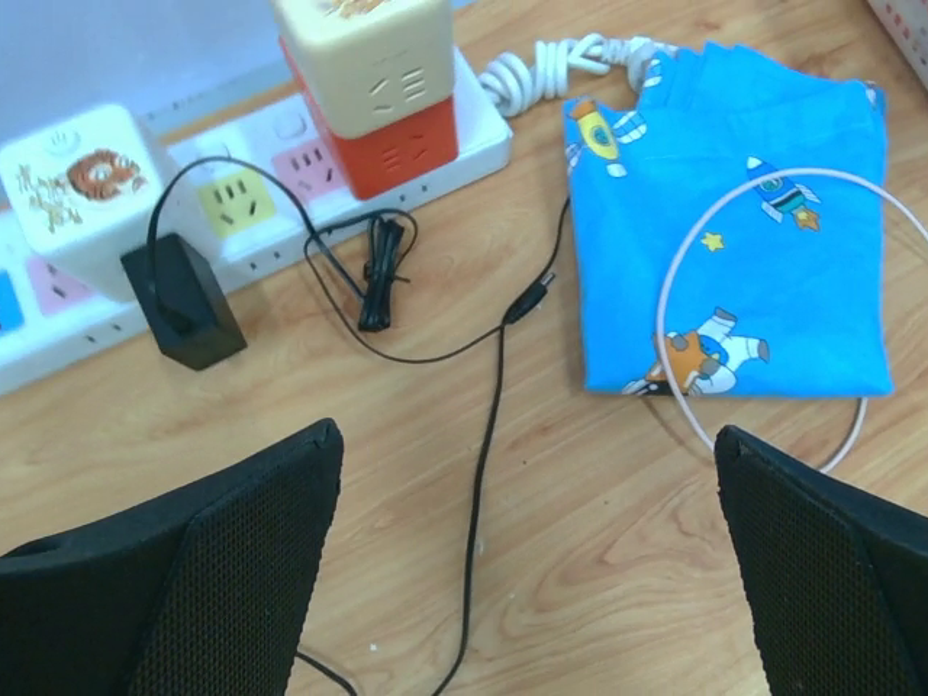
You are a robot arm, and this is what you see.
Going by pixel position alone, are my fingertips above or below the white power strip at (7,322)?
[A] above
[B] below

B

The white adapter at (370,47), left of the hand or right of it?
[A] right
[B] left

B

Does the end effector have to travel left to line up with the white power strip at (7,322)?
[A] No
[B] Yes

B

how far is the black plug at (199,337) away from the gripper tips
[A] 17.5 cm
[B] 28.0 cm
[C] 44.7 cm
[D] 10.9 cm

A

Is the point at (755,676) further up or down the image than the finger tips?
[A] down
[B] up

A

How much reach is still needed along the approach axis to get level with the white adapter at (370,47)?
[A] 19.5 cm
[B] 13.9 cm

B

